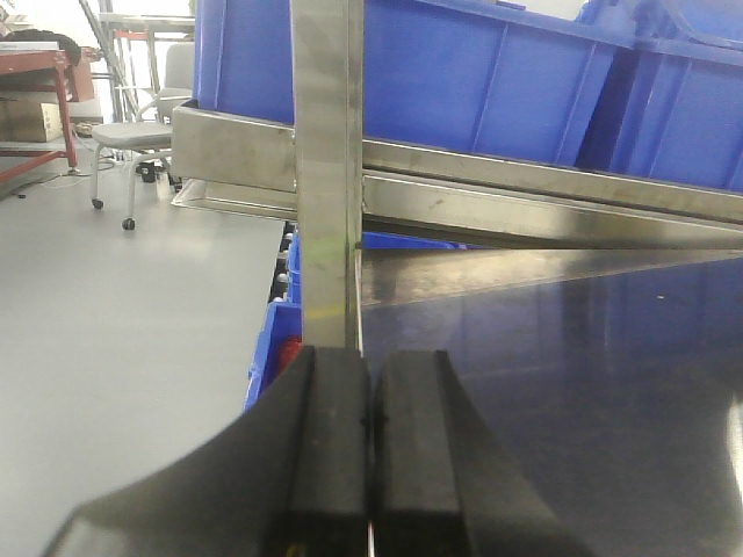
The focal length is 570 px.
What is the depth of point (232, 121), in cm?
57.8
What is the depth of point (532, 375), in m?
0.363
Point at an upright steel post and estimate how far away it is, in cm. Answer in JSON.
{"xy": [327, 174], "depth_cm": 54.9}
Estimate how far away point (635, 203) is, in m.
0.635
